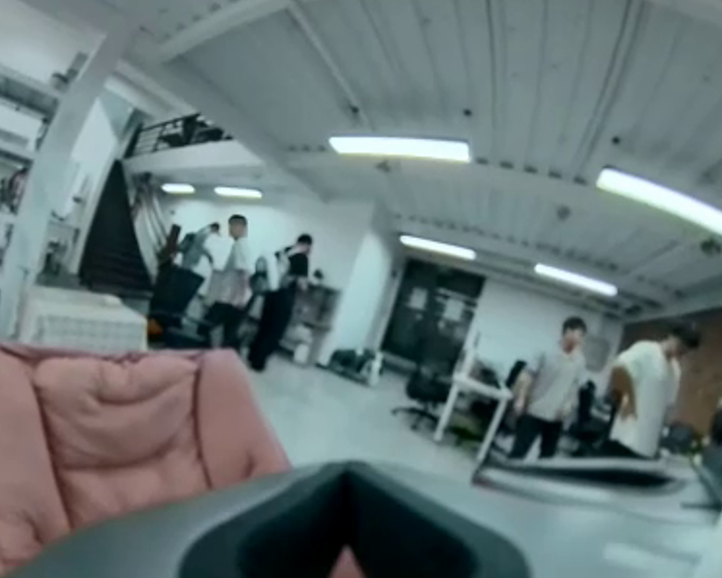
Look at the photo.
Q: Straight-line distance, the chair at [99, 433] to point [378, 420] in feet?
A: 9.3 ft.
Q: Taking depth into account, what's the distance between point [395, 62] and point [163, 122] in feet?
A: 16.6 ft.
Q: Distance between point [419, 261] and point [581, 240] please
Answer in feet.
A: 8.4 ft.
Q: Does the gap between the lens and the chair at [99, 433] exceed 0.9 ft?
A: Yep.
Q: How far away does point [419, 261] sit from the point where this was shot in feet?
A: 16.8 ft.
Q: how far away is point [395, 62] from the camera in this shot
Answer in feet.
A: 6.1 ft.
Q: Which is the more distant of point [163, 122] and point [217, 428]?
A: Point [163, 122].
